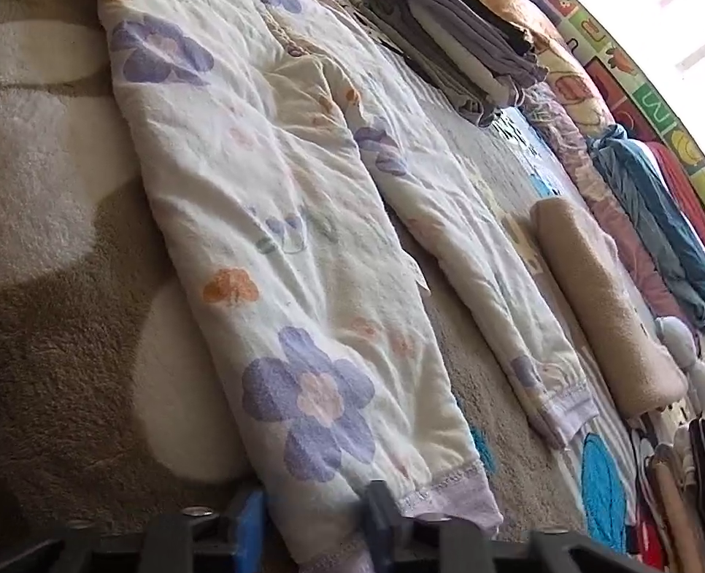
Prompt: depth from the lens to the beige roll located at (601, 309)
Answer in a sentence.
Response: Measured from the camera, the beige roll located at (601, 309) is 510mm away.

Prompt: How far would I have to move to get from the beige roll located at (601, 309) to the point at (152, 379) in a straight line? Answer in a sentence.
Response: Between the beige roll located at (601, 309) and the point at (152, 379), the distance is 472mm.

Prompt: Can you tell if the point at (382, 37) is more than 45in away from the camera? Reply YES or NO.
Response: NO

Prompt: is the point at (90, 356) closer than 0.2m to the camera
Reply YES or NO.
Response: YES

